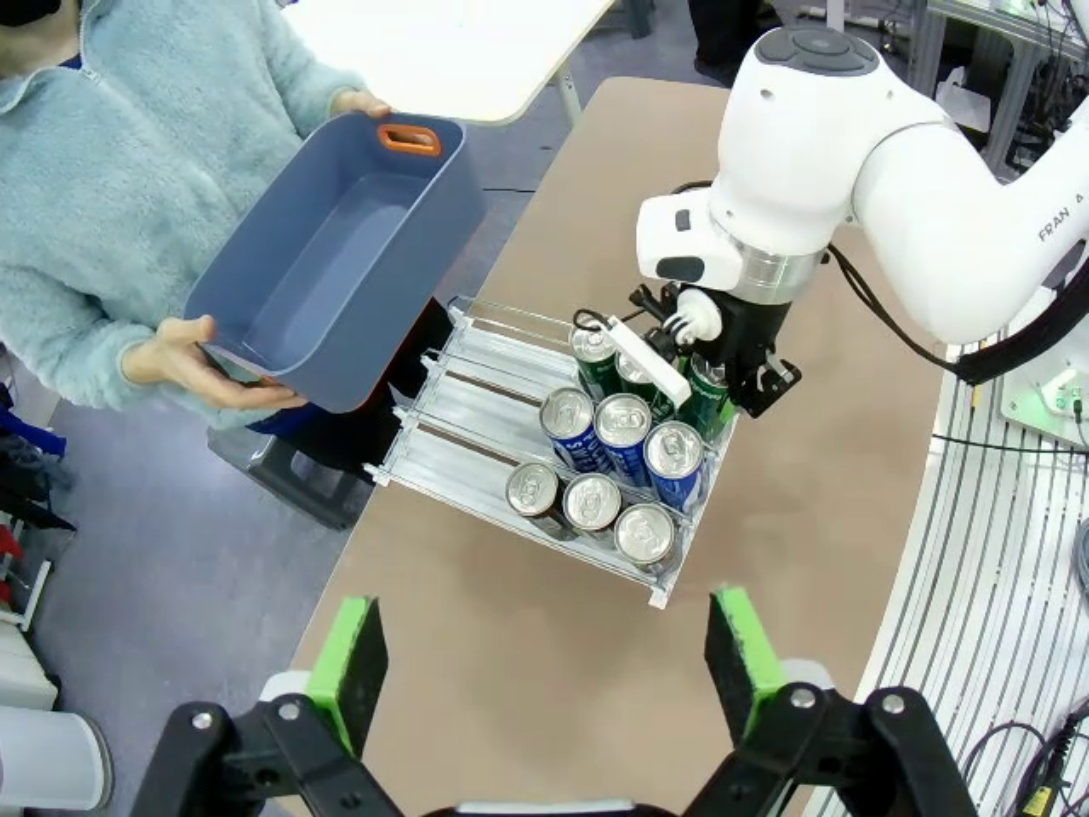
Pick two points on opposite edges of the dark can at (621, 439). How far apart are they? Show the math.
Real size ≈ 3.8 cm
Edges: (599, 439), (643, 440)
Size in the image = √((643 − 599)² + (440 − 439)²) = 44 px
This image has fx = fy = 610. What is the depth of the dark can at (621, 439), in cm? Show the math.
Depth = focal length × real size / size in the image = 610 × 3.8 / 44 = 52.7 cm
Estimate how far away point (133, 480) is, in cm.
204.6
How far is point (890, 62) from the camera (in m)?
1.951
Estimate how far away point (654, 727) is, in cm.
55.1
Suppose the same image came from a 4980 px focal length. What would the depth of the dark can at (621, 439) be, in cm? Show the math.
Depth = focal length × real size / size in the image = 4980 × 3.8 / 44 = 430.1 cm
